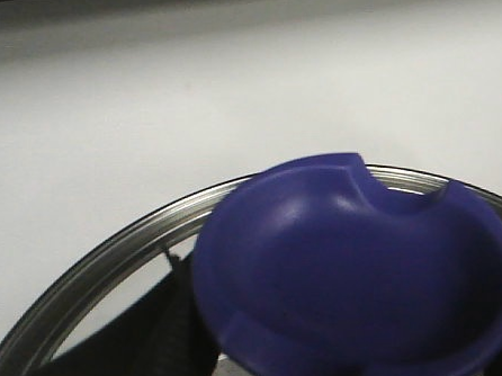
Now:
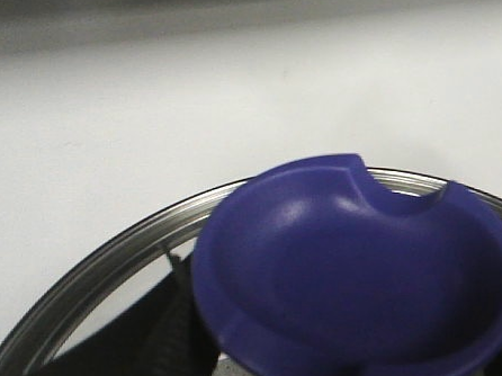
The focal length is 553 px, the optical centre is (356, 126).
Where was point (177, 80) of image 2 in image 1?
[61, 100]
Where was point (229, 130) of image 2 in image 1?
[125, 149]
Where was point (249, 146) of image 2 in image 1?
[150, 166]
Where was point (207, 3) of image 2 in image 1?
[89, 17]
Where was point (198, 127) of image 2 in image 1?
[90, 149]
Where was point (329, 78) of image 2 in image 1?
[232, 90]
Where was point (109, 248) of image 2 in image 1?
moved
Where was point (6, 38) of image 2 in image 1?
out of view
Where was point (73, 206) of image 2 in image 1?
out of view
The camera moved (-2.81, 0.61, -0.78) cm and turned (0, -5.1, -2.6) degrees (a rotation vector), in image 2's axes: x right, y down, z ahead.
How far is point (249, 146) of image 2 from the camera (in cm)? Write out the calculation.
In image 1: (150, 166)
Lens distortion: small
Corrected for the turn = (150, 166) rotated by (0, 5.1, 2.6) degrees = (203, 157)
Shift in x = 203 − 249 = -46 px
Pixels from centre = 203 − 356 = -153 px
Depth = (focal length × move right − pixels from centre × move ahead) / shift = (553 × (-2.81) − (-153) × (-0.78)) / (-46) = (-1553.93 − 119.34) / (-46) = -1673.27 / (-46) = 36.4 cm
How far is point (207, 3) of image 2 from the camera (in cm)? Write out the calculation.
In image 1: (89, 17)
Lens distortion: small
Corrected for the turn = (89, 17) rotated by (0, 5.1, 2.6) degrees = (152, 11)
Shift in x = 152 − 207 = -55 px
Pixels from centre = 152 − 356 = -204 px
Depth = (focal length × move right − pixels from centre × move ahead) / shift = (553 × (-2.81) − (-204) × (-0.78)) / (-55) = (-1553.93 − 159.12) / (-55) = -1713.05 / (-55) = 31.1 cm
